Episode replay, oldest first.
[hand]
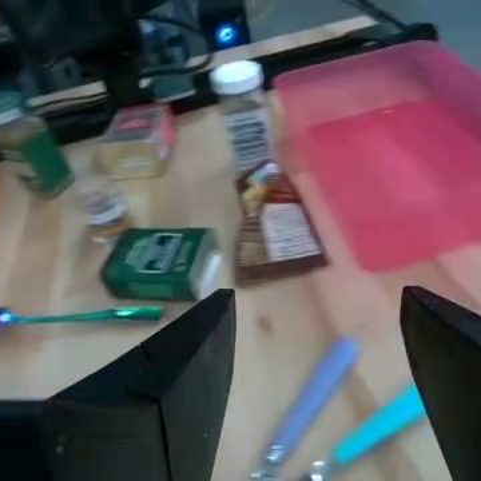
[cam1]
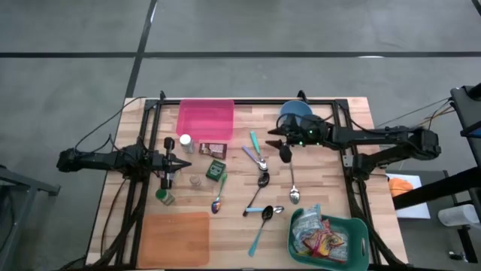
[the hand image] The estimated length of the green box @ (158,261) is 9.3 cm.
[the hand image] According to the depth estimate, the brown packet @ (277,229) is 39.5 cm from the camera.
